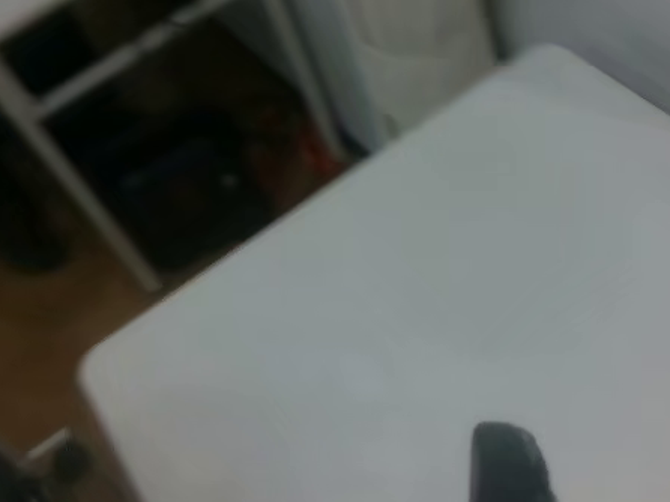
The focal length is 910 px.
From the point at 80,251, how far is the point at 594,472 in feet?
5.455

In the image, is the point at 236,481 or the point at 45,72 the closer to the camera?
the point at 236,481

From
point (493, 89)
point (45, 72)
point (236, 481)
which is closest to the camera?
point (236, 481)

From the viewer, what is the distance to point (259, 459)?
2.593 ft

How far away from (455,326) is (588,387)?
12.8cm

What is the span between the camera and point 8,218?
201.0 centimetres

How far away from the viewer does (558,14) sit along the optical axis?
94.3 centimetres

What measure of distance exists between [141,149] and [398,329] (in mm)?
1156

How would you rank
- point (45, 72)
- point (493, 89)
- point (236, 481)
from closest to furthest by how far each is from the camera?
point (236, 481)
point (493, 89)
point (45, 72)

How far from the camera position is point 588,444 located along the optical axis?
0.710m

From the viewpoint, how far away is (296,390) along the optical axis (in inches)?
32.29

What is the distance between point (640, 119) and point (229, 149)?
1.170m

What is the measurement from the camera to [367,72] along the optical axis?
103.7 centimetres

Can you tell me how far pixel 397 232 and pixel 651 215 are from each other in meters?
0.236

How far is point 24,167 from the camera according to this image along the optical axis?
2.227 metres

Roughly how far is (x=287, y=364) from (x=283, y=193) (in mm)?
1282

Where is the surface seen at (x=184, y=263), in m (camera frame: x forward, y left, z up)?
(2.042, 0.337, -0.028)

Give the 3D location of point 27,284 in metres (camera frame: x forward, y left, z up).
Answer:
(2.135, 0.710, -0.078)

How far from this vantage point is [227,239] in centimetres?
204.1

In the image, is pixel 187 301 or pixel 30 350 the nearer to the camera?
pixel 187 301

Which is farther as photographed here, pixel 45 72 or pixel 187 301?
pixel 45 72

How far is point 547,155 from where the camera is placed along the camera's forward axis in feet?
2.961

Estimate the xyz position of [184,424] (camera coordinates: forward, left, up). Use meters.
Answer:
(0.835, 0.137, -0.158)
